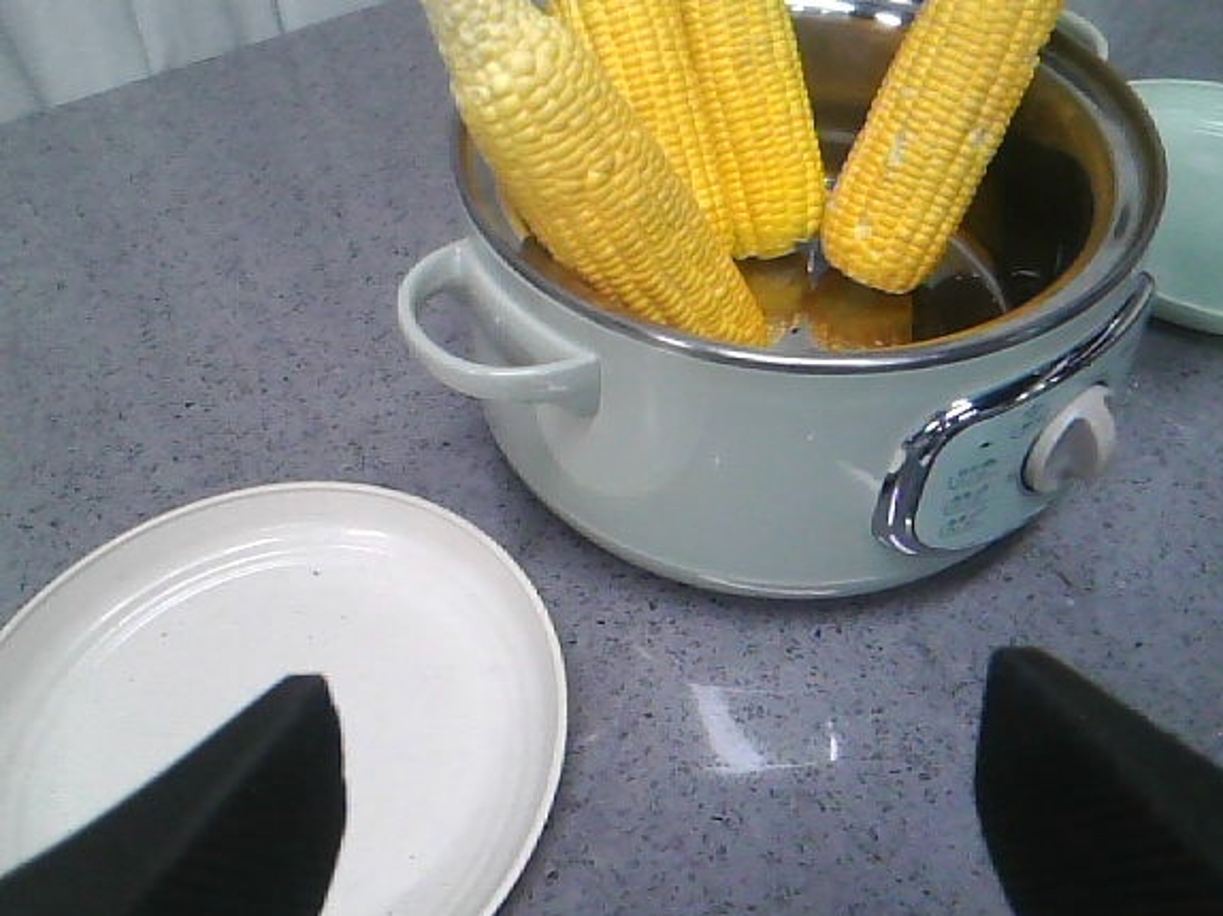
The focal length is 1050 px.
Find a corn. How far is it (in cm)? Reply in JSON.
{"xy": [964, 64], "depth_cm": 37.3}
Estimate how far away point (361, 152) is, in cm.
58.9
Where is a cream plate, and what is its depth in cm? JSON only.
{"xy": [367, 586], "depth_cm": 39.1}
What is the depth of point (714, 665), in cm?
38.2
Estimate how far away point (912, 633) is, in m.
0.39
